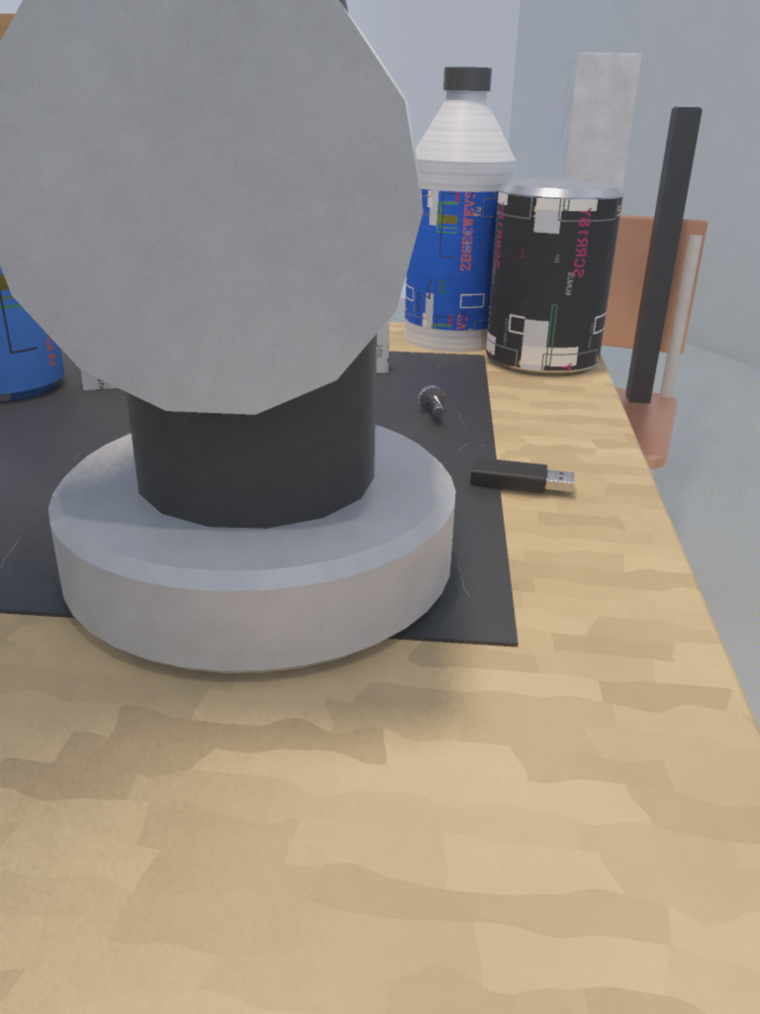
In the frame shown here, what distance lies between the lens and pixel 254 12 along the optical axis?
0.170 meters

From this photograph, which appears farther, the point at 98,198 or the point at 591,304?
the point at 591,304

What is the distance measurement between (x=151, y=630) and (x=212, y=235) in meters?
0.110

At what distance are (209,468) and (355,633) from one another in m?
0.064

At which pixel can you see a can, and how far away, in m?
(551, 274), 0.477 m

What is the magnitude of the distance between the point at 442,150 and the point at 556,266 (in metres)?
0.108

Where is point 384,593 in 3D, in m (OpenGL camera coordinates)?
(0.001, -0.026, -0.239)

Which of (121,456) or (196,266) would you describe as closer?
(196,266)

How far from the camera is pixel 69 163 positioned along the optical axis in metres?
0.184

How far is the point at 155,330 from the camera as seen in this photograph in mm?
201

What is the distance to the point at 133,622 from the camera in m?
0.232

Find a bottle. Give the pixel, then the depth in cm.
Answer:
[457,218], 51.5 cm

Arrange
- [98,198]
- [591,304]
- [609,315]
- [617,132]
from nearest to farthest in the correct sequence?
[98,198] < [591,304] < [609,315] < [617,132]

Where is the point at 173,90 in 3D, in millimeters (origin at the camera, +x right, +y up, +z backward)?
(-45, 91, -177)

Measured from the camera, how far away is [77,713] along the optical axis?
223mm

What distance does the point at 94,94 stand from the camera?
0.178 meters

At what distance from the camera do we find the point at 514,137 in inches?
203.59

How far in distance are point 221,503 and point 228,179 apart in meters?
0.093

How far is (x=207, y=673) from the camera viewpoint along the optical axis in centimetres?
23.9
